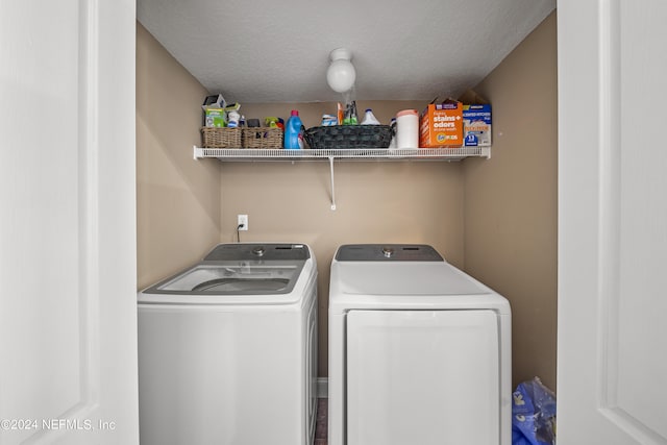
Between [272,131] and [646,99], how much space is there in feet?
6.34

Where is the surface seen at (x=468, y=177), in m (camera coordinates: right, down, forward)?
(1.08, -0.36, 2.39)

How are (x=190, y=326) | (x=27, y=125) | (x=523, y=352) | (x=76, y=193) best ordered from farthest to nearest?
(x=523, y=352) → (x=190, y=326) → (x=76, y=193) → (x=27, y=125)

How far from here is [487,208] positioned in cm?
212

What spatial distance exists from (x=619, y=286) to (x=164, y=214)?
1.89 meters

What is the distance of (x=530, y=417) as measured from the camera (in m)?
1.50

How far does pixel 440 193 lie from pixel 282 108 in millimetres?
1496

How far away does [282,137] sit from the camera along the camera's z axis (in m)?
2.16

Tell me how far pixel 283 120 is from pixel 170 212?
1.19 m

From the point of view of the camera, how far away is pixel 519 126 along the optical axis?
5.68 feet

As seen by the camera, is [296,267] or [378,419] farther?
[296,267]

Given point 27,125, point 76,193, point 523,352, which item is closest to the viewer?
point 27,125

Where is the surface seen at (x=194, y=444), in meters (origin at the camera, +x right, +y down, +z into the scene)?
(-0.57, 0.92, 1.23)

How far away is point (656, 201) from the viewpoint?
46 centimetres

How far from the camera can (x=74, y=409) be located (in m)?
0.57

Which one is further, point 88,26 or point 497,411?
point 497,411

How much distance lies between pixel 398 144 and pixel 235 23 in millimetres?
1204

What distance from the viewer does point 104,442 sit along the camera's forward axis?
0.64 m

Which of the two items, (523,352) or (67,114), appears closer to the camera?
(67,114)

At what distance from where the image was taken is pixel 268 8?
1.41 m

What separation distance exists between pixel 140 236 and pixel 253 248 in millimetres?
827

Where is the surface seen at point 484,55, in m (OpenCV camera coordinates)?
(0.93, -1.03, 1.84)

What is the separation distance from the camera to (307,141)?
7.08 feet
